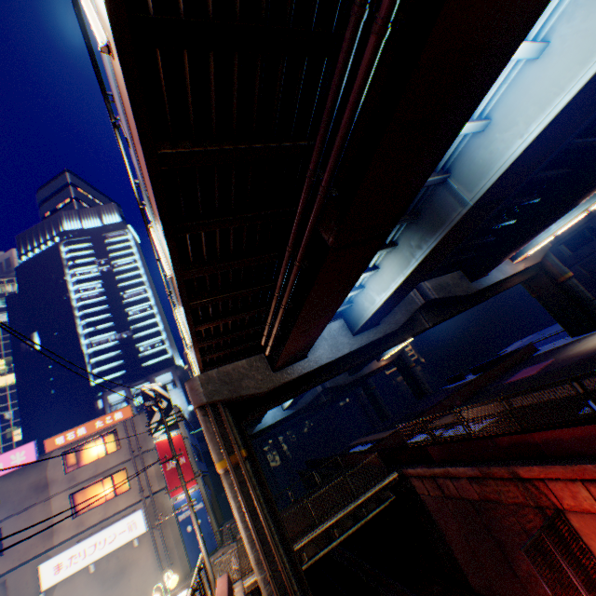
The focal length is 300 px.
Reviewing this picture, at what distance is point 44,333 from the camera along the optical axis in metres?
51.9

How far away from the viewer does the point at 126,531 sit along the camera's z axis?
20.6 metres

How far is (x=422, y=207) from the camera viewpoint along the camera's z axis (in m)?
11.0

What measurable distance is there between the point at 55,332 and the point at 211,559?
49547 mm

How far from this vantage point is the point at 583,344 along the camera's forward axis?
22125mm

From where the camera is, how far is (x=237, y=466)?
46.4 ft

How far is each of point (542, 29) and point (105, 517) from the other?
31925 millimetres

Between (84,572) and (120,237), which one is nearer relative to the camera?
(84,572)

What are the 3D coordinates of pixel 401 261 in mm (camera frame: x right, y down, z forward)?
(4440, -1573, 12742)

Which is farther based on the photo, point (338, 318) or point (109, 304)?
point (109, 304)

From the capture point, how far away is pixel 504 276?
23.7m

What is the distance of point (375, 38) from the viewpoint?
13.1 ft

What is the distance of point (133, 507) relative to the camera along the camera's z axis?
21422 millimetres

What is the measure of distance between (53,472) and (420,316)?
28.9 metres

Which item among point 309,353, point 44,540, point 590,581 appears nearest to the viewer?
point 590,581

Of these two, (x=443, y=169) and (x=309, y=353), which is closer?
(x=443, y=169)

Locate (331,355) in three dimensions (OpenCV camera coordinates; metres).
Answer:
(1.92, 3.32, 17.28)

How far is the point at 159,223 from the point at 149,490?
23302mm

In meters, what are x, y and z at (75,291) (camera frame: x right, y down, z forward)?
(-42.30, -1.33, 56.75)

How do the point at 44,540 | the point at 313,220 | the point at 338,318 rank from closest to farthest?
the point at 313,220, the point at 338,318, the point at 44,540

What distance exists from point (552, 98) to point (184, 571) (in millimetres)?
30249

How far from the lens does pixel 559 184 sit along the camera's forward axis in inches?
637

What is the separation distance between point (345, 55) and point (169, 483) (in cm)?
2783
